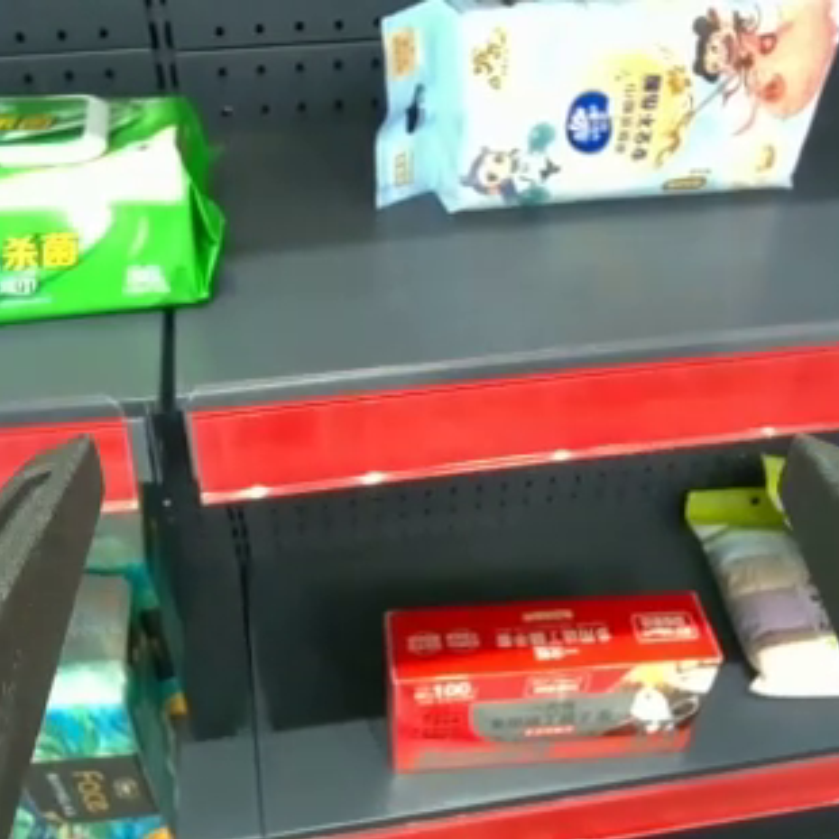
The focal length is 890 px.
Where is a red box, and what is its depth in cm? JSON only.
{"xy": [564, 677], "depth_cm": 63.2}
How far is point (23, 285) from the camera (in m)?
0.41
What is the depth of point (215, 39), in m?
0.56
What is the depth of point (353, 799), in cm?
68.6
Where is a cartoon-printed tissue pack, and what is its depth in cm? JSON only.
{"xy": [564, 98], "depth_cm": 45.8}
